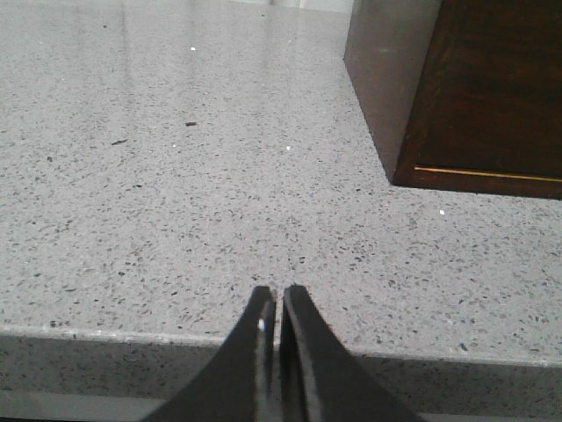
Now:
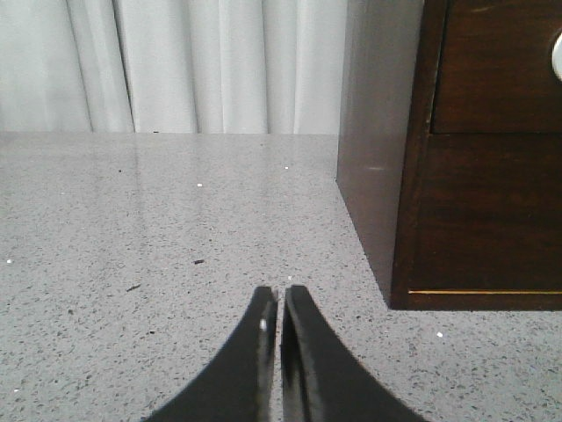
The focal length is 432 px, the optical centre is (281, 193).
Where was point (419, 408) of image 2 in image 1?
[415, 276]
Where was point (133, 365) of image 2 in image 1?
[117, 214]
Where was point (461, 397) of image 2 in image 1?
[459, 270]
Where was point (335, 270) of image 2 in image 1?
[337, 145]
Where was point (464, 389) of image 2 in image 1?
[464, 262]
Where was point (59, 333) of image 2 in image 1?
[37, 178]
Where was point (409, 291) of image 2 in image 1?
[416, 167]
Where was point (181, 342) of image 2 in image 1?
[170, 197]
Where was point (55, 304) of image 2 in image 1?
[33, 150]
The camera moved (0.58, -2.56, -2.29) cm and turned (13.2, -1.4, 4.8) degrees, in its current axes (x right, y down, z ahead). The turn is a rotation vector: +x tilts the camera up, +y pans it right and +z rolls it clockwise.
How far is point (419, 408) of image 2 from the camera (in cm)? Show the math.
Same point in image 1: (415, 276)
Lens distortion: small
Corrected for the turn = (415, 276) rotated by (-13.2, 1.4, -4.8) degrees = (448, 374)
Shift in y = 374 - 408 = -34 px
Pixels from centre = 374 - 193 = 181 px
Depth = (focal length * move down - pixels from centre * move ahead) / shift = (432 * (-2.56) - 181 * (-2.29)) / (-34) = (-1105.92 - (-414.49)) / (-34) = -691.43 / (-34) = 20.3 cm
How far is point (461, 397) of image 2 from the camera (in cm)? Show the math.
Same point in image 1: (459, 270)
Lens distortion: small
Corrected for the turn = (459, 270) rotated by (-13.2, 1.4, -4.8) degrees = (495, 363)
Shift in x = 495 - 461 = 34 px
Pixels from centre = 495 - 281 = 214 px
Depth = (focal length * move right - pixels from centre * move ahead) / shift = (432 * 0.58 - 214 * (-2.29)) / 34 = (250.56 - (-490.06)) / 34 = 740.62 / 34 = 21.8 cm
